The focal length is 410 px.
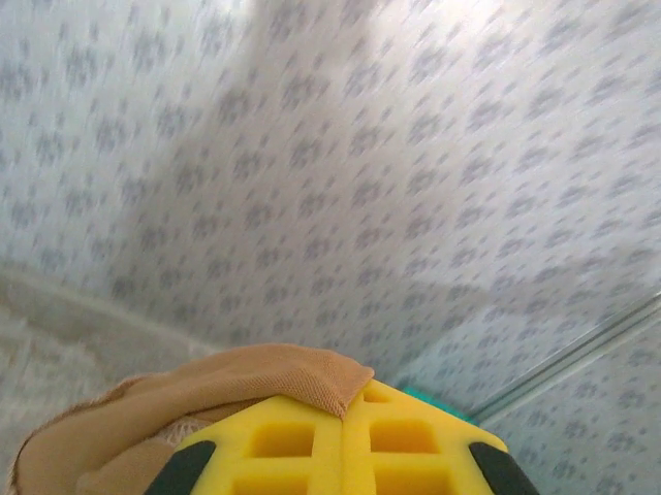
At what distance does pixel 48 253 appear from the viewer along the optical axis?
647 millimetres

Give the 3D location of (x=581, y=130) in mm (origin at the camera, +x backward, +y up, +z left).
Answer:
(-599, 176, -368)

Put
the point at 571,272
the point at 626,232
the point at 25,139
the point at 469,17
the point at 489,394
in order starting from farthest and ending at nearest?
the point at 489,394 → the point at 571,272 → the point at 626,232 → the point at 25,139 → the point at 469,17

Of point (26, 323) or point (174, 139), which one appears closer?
point (174, 139)

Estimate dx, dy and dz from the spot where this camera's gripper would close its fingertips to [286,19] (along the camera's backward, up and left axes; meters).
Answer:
(-0.389, 0.310, 0.060)

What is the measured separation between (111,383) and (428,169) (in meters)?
0.58

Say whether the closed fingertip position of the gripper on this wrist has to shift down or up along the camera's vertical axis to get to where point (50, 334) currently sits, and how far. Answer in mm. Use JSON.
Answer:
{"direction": "down", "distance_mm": 96}

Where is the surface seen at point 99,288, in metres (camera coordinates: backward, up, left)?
(-0.699, -0.070, 0.410)

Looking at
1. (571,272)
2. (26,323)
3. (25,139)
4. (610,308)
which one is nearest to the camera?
(25,139)

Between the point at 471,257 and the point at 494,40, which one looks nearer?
the point at 494,40

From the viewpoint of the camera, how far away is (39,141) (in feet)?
1.77

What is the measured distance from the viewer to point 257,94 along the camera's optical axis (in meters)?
0.53

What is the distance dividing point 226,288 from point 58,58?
0.41 m

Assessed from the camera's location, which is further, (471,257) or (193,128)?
(471,257)

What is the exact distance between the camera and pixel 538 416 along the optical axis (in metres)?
0.94

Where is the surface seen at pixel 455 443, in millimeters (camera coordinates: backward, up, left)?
(-62, -30, -19)

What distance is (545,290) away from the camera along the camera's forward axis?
2.642 ft

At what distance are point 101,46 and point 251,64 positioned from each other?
0.582ft

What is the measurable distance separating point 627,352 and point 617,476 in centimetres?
24.5

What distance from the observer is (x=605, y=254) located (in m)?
0.76

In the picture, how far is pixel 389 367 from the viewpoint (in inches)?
35.74

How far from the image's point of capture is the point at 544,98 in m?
0.57

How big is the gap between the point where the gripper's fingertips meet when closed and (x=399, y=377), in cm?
89.6

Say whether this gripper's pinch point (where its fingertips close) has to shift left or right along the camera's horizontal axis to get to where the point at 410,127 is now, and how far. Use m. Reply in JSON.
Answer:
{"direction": "right", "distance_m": 0.105}

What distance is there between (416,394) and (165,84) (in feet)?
2.60

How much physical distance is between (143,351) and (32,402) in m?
0.17

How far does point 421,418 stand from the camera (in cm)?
7.1
